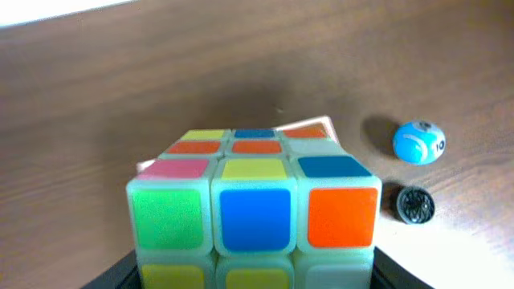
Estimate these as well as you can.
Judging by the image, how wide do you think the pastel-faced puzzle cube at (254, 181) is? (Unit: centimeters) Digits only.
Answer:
1.9
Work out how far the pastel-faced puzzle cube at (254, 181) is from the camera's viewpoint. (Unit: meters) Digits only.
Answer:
0.057
